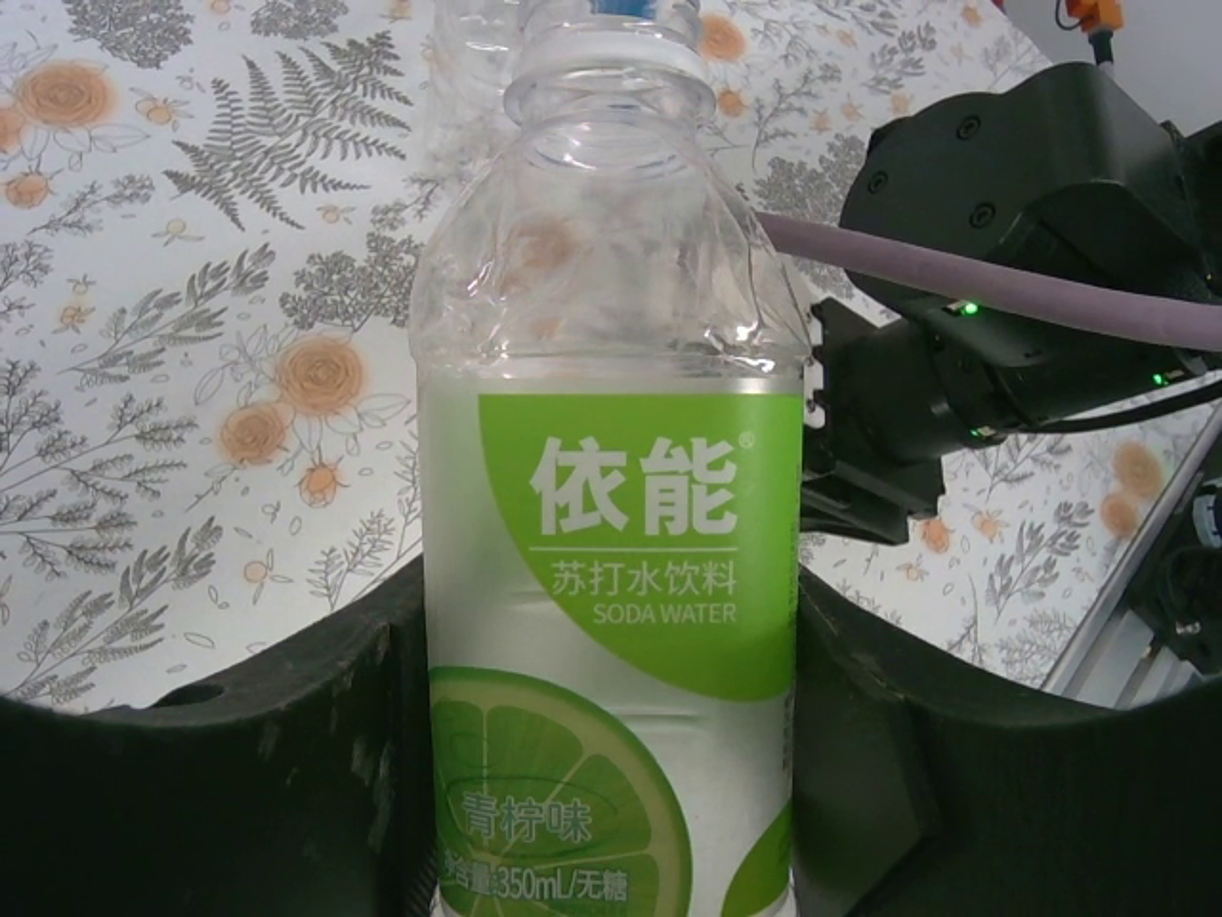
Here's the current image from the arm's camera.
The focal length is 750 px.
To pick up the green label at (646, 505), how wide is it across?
~3.8 centimeters

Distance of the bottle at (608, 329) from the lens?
~9.5 centimeters

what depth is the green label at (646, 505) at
~9.3 centimeters

